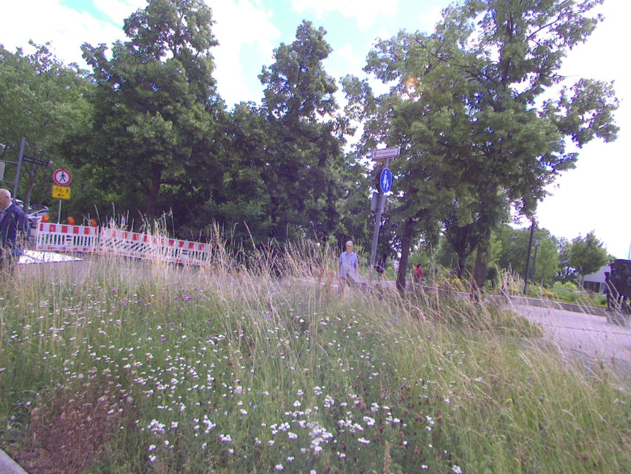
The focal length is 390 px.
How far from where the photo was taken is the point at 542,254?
42004 mm

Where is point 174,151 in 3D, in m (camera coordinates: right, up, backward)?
(-6.10, 3.52, -16.99)

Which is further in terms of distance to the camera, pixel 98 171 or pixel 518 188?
pixel 98 171

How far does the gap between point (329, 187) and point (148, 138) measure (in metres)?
8.28

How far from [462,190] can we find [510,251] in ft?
223

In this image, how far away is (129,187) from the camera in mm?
18865

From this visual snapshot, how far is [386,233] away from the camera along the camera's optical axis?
154 feet

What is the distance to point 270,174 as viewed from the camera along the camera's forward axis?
815 inches

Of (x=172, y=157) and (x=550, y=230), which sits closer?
(x=172, y=157)

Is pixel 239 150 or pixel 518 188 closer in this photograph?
pixel 518 188

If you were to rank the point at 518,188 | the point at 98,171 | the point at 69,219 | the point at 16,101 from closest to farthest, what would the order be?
1. the point at 518,188
2. the point at 69,219
3. the point at 98,171
4. the point at 16,101

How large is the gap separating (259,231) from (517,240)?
66085 millimetres

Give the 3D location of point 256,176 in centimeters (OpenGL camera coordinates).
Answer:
(-253, 249, -1686)

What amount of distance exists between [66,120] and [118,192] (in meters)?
4.15

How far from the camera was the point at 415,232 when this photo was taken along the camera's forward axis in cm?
1638

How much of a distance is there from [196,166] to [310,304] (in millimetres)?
13841

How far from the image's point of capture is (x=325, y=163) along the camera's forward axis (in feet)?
64.5

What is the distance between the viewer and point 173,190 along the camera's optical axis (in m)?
21.3

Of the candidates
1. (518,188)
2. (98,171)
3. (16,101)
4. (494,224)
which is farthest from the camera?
(16,101)

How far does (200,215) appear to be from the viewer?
687 inches

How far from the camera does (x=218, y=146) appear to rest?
21079mm

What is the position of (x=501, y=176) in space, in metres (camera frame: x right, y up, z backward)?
(5.74, 1.78, -11.98)

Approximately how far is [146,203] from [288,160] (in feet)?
29.0
